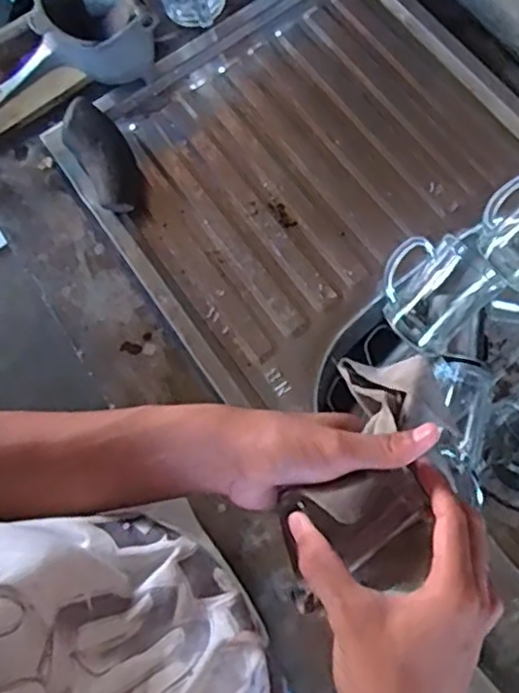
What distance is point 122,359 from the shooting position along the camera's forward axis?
2.008 ft

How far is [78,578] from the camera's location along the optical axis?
37.0 cm

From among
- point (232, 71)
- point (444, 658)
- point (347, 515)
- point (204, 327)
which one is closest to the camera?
point (444, 658)

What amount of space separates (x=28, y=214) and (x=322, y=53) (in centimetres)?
34.3

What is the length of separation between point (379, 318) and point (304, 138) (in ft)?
0.645

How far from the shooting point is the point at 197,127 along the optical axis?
0.656m

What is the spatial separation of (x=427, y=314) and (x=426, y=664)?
34.5 centimetres

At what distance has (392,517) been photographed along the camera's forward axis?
42.4 centimetres

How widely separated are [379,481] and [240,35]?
0.490 metres

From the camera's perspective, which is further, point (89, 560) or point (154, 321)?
point (154, 321)

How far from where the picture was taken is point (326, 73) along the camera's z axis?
653mm

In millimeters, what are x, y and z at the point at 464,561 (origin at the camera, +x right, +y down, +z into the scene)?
(114, 116, 375)

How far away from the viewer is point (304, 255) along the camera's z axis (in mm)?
606

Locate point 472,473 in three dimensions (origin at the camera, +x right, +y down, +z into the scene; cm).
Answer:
(19.4, 11.1, 60.1)

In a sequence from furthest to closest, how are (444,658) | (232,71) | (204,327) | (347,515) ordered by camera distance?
(232,71) > (204,327) > (347,515) > (444,658)

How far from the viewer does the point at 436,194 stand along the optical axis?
0.599 meters

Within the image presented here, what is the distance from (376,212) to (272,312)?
13.8 centimetres

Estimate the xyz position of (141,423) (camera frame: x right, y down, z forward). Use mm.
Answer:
(-72, 45, 425)

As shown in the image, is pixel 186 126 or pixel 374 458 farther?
pixel 186 126

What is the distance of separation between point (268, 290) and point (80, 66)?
0.946ft

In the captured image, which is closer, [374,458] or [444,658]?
[444,658]

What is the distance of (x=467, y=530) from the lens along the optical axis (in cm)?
38.7

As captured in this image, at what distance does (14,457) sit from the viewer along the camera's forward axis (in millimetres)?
417
